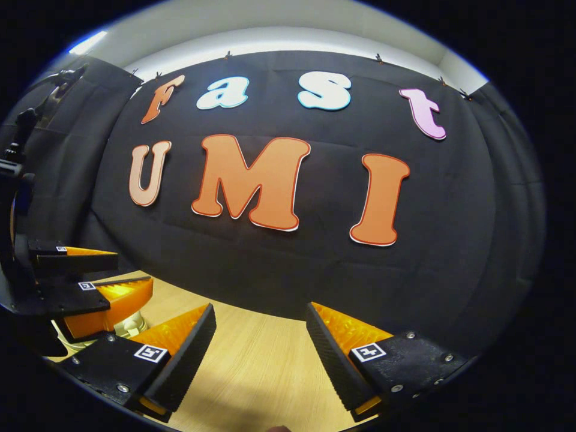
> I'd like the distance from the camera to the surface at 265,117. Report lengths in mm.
Approximately 579 millimeters.
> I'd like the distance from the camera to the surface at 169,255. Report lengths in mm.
Approximately 665 millimeters.
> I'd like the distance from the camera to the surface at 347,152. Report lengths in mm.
Approximately 545 millimeters.
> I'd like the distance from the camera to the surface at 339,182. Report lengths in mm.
Approximately 554 millimeters.
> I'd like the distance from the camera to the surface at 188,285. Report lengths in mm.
Approximately 676 millimeters.
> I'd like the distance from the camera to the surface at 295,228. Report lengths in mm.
Approximately 578 millimeters.
